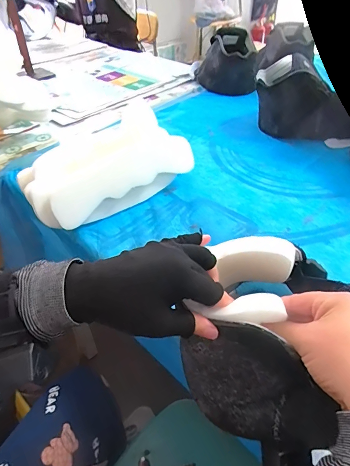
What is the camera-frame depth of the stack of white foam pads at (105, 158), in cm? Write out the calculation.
Opposite edges: (38, 218), (184, 137)
True span across the view ≈ 29.6 cm
Apparent span = √((184 − 38)² + (218 − 137)²) = 167 px
Focal length ≈ 340 px
Distance from the camera = focal length × true span ÷ apparent span = 340 × 29.6 ÷ 167 = 60.3 cm
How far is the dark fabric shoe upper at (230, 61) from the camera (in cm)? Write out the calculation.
Opposite edges: (226, 27), (226, 95)
True span across the view ≈ 20.3 cm
Apparent span = 95 − 27 = 68 px
Distance from the camera = focal length × true span ÷ apparent span = 340 × 20.3 ÷ 68 = 101.5 cm
